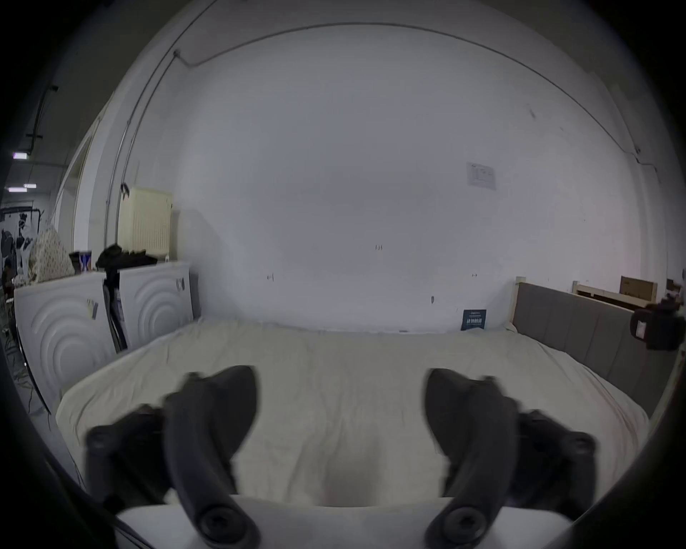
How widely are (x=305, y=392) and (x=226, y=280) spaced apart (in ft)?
3.373

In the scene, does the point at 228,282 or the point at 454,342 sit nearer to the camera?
the point at 454,342

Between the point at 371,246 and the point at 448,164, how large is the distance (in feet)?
2.330

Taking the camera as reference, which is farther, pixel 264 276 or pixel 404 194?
pixel 264 276

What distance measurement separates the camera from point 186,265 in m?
1.100

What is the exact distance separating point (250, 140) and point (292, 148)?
13.71 inches

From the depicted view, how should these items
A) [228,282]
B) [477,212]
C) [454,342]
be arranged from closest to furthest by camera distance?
[454,342] < [477,212] < [228,282]

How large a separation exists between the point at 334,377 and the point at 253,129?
155.0 centimetres

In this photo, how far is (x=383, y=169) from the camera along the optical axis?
106.0cm

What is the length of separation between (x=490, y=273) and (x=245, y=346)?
4.677ft

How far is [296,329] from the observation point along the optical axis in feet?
3.472

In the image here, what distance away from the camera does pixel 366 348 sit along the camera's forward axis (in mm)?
876

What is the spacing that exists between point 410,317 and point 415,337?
6.42 inches

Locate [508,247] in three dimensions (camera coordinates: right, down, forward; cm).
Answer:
(108.1, -18.2, 104.0)

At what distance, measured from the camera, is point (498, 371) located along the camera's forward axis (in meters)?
0.575

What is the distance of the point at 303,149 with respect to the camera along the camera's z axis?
1080mm

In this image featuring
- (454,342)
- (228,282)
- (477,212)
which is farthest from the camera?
(228,282)

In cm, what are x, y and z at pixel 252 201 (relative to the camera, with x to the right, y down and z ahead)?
(-57.6, -47.0, 115.4)

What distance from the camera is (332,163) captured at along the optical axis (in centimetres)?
107.9

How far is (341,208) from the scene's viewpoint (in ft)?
3.642

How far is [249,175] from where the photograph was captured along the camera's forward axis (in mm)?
1134

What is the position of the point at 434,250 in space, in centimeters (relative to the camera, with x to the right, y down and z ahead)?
(52.5, -14.5, 109.3)
